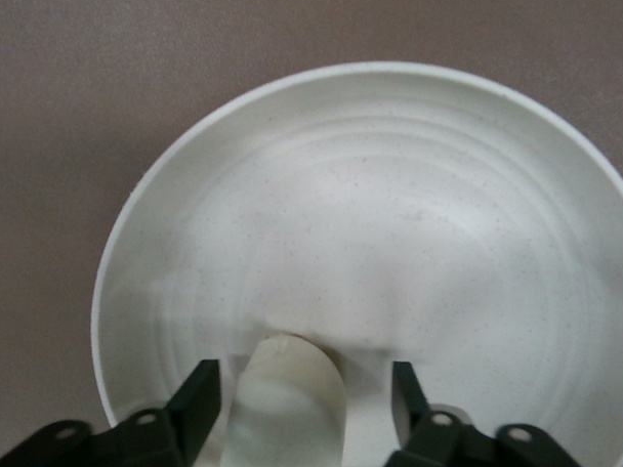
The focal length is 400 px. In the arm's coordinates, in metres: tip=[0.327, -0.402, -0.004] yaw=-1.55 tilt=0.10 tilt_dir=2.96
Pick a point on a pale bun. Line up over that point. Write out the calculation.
Pale bun: at (287, 404)
Spot straight below the gripper: (305, 393)
Error right in the image ≈ -0.003 m
Error up in the image ≈ 0.018 m (measured in the arm's xy plane; from this camera angle, the point appears below the landing spot)
Image right, in the arm's axes = (cos(yaw), sin(yaw)) = (cos(-1.55), sin(-1.55)) = (0.021, -1.000)
Image up, in the arm's axes = (-sin(yaw), cos(yaw)) = (1.000, 0.021)
Move = error right × image right + error up × image up = -0.003 × (0.021, -1.000) + 0.018 × (1.000, 0.021) = (0.018, 0.003) m
Goal = tip + move = (0.327, -0.402) + (0.018, 0.003) = (0.345, -0.399) m
Distance to move = √(0.018² + 0.003²) = 0.018 m
Lined up before moving (within 0.02 m)? 0.018 < 0.02, so yes
